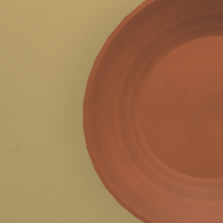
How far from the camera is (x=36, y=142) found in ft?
1.191

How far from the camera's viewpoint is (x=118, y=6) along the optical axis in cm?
34.4

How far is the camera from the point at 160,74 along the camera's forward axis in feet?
1.148

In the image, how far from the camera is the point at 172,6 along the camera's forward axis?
1.070ft
